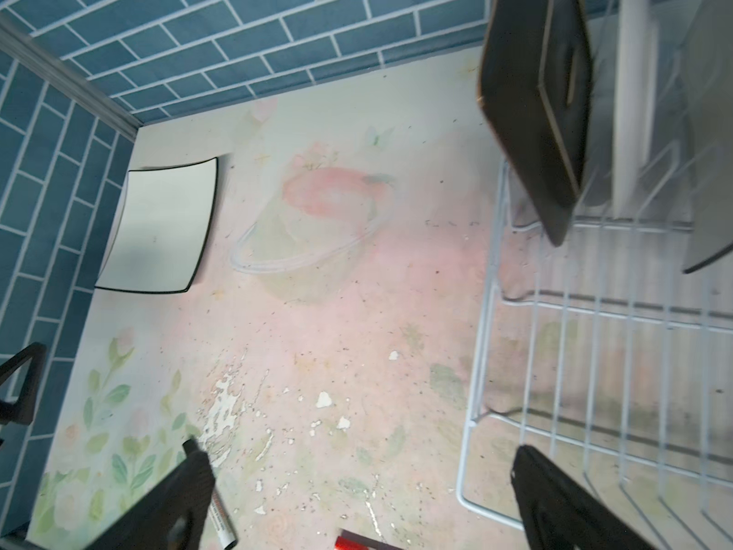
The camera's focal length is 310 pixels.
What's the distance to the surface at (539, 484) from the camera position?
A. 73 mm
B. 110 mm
A
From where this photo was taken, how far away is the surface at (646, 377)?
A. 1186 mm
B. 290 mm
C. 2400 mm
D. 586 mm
B
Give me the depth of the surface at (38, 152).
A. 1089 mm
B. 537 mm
B
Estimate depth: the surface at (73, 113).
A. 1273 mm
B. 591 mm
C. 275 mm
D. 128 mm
B
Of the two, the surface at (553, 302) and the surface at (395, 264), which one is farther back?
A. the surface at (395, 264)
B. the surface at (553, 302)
A
